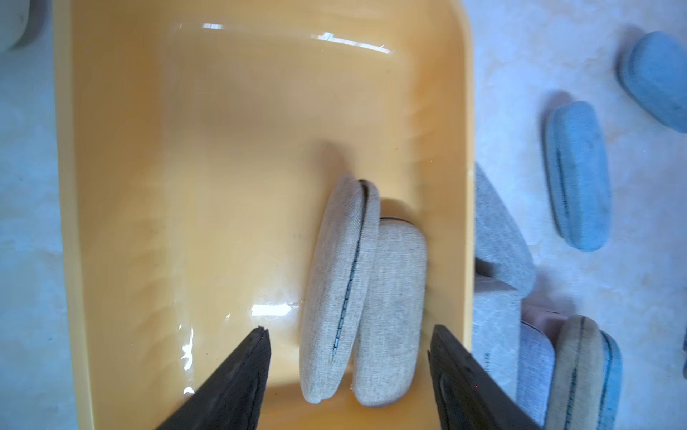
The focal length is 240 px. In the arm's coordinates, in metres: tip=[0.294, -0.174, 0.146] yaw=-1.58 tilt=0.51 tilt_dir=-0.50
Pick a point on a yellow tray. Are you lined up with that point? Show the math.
Yellow tray: at (223, 103)
Spot straight below the gripper: (315, 278)
Offset right in the image ≈ -0.069 m
Offset up in the image ≈ 0.127 m
Image right, in the arm's axes = (cos(yaw), sin(yaw)) = (cos(-1.58), sin(-1.58)) = (-0.009, -1.000)
Image up, in the arm's axes = (-sin(yaw), cos(yaw)) = (1.000, -0.009)
Move = offset right × image right + offset up × image up = -0.069 × (-0.009, -1.000) + 0.127 × (1.000, -0.009) = (0.128, 0.068) m
New position = tip + move = (0.294, -0.174) + (0.128, 0.068) = (0.422, -0.106) m
Distance to move = √(0.128² + 0.068²) = 0.145 m
Lined up (within 0.02 m)? 0.145 ≥ 0.02, so no
